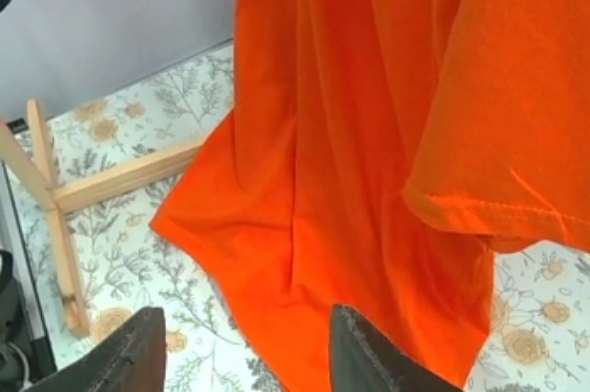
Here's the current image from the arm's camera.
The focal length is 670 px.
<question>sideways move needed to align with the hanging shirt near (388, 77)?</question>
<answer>86 millimetres to the right</answer>
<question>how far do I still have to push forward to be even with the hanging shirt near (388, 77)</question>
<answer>266 millimetres</answer>
